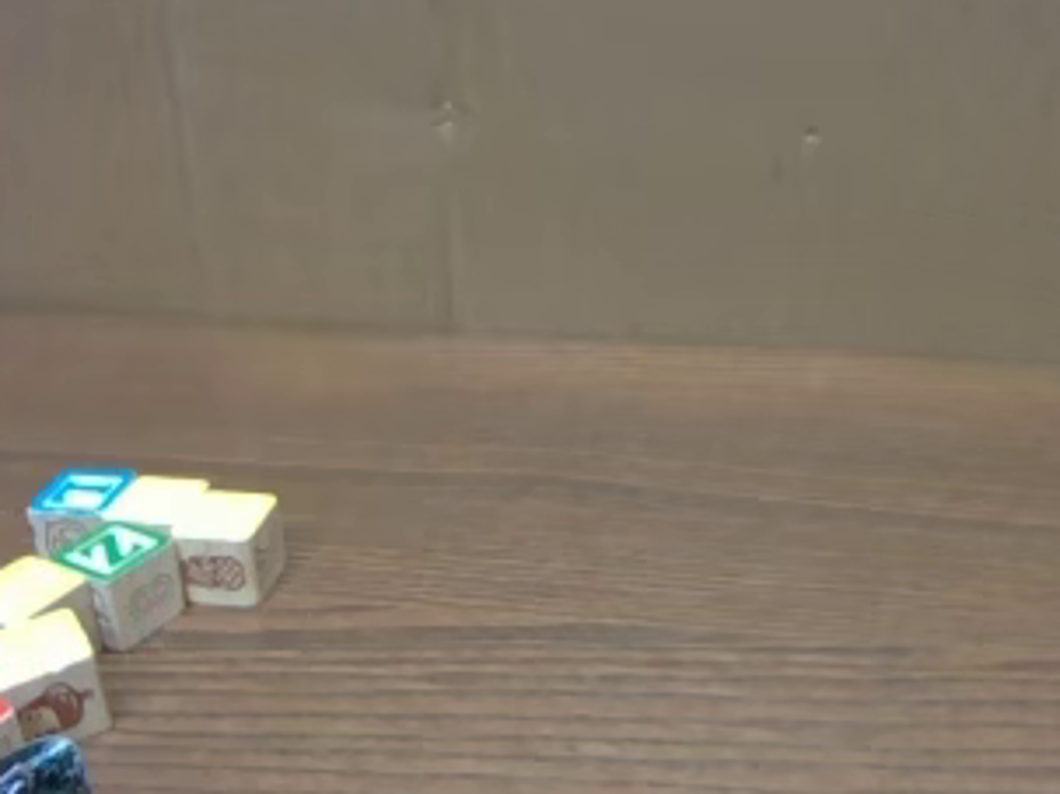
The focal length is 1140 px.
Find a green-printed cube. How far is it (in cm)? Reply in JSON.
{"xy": [131, 564], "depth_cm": 39.1}
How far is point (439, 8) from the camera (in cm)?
58.0
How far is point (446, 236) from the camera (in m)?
0.63
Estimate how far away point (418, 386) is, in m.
0.59
